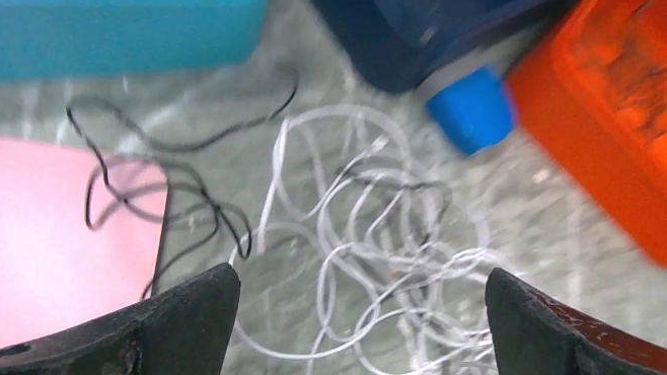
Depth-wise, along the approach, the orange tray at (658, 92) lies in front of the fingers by 8.6 inches.
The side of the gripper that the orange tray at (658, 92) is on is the right.
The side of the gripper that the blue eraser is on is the right.
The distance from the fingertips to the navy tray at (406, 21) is 4.7 inches.
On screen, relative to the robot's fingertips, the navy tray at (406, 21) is higher.
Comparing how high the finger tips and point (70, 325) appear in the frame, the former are higher.
